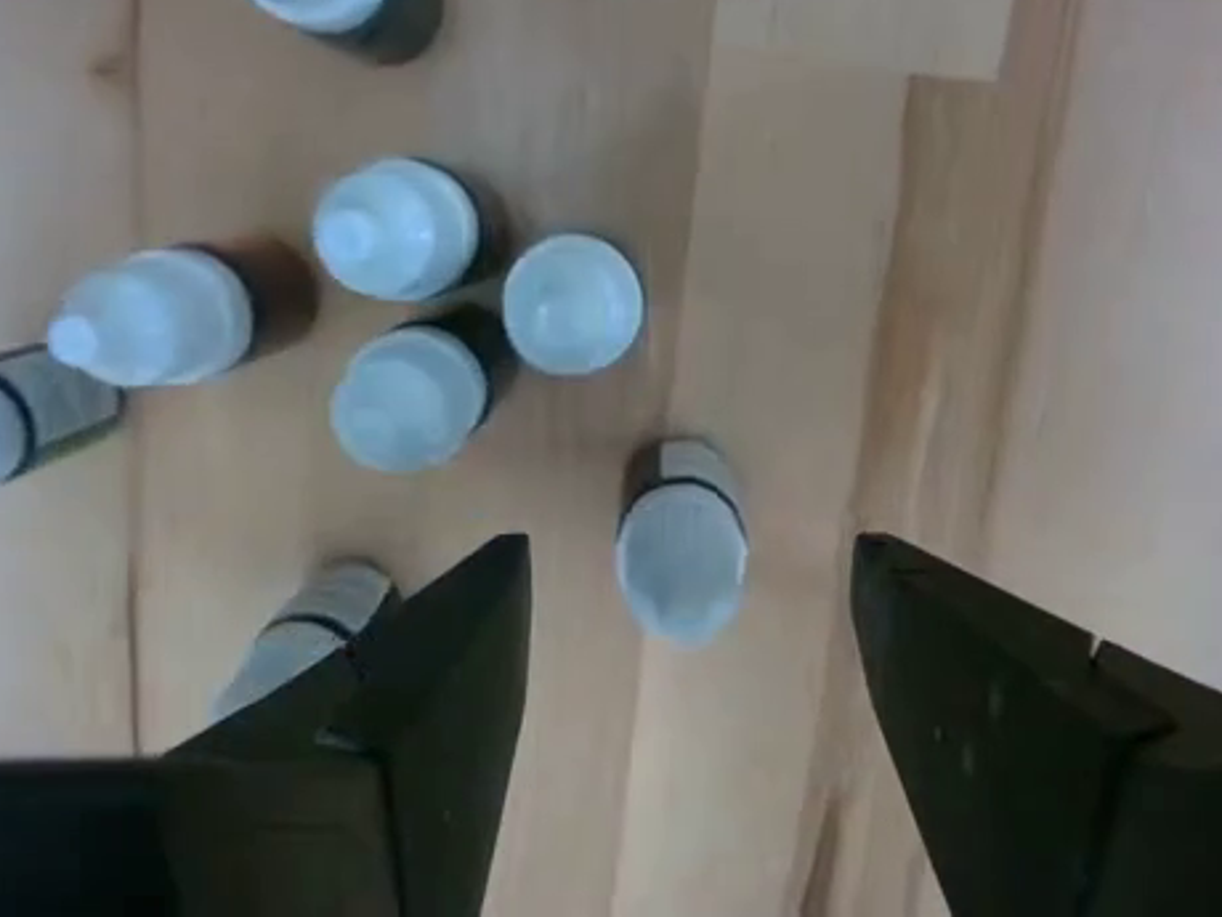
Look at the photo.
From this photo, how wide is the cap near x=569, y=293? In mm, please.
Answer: 17 millimetres
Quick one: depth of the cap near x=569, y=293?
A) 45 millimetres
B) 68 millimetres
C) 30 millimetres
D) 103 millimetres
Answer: D)
